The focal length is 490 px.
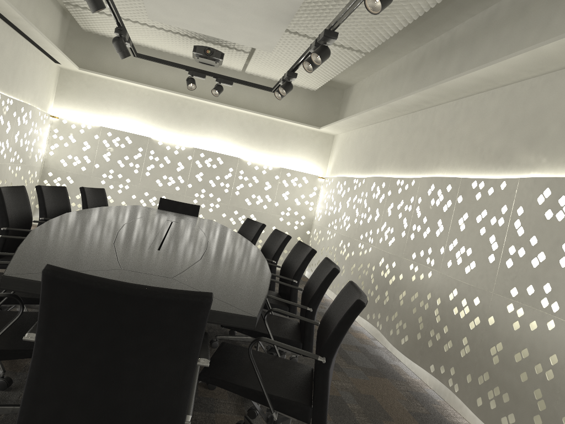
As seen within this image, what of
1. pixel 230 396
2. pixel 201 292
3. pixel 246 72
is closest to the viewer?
pixel 201 292

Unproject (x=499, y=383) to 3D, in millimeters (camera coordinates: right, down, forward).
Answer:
(1111, 876, 2503)

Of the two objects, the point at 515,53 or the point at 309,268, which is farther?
the point at 309,268

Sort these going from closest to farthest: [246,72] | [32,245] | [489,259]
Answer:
[32,245] < [489,259] < [246,72]

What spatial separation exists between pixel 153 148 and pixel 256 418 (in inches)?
186

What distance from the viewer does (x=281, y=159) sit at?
6805 millimetres

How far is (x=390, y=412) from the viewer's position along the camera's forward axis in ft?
8.83

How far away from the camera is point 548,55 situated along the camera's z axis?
2.49 m

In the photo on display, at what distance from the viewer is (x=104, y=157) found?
252 inches

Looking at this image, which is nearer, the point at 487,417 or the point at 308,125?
the point at 487,417

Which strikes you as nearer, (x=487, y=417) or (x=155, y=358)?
(x=155, y=358)

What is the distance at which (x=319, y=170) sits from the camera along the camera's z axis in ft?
22.7

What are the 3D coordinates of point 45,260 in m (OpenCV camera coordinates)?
(-0.79, 0.16, 1.64)

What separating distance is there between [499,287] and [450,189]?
3.37 feet

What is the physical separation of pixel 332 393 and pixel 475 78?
212 cm

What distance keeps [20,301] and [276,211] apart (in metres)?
5.26

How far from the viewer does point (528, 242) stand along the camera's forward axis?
2.52m

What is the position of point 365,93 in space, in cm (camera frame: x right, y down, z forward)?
(101, -144, 593)

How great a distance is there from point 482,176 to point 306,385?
6.62 ft

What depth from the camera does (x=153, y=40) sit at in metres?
5.72

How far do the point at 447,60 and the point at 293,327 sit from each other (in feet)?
8.72

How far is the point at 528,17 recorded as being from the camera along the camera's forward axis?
303cm

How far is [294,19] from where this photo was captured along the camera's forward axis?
4.06m
